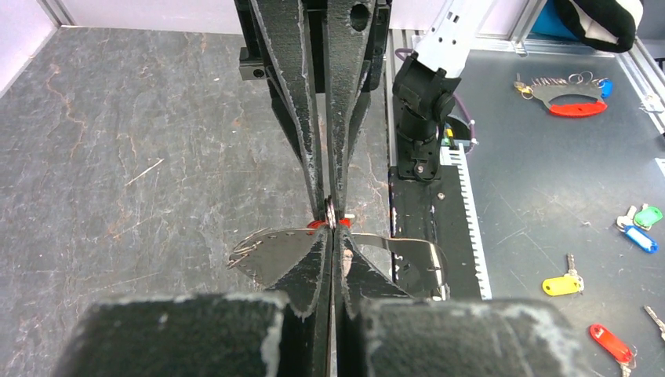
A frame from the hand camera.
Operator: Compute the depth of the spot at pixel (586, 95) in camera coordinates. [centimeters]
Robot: 66.0 centimeters
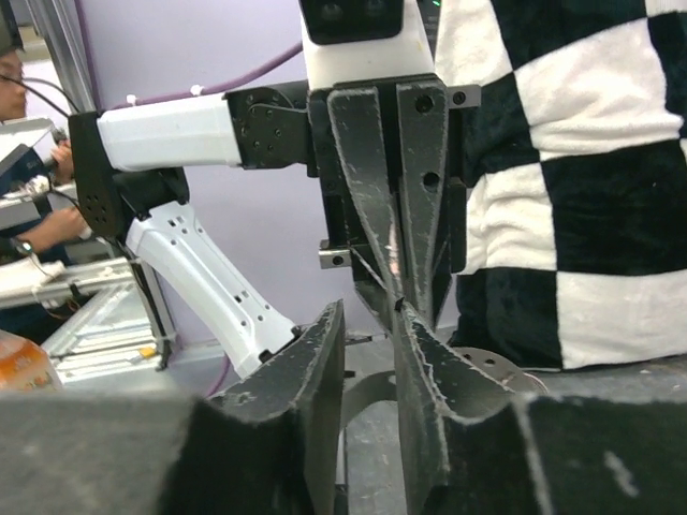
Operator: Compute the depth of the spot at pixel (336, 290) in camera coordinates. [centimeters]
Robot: 80.4 centimeters
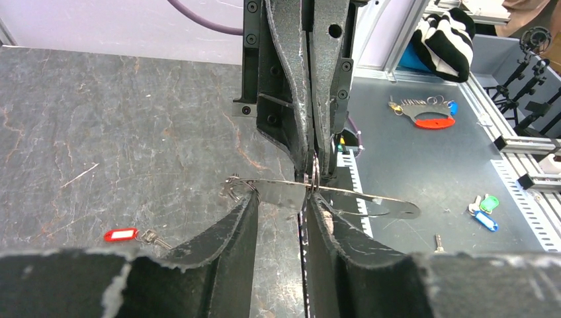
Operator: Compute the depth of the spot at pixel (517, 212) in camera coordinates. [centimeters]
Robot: 58.0 centimeters
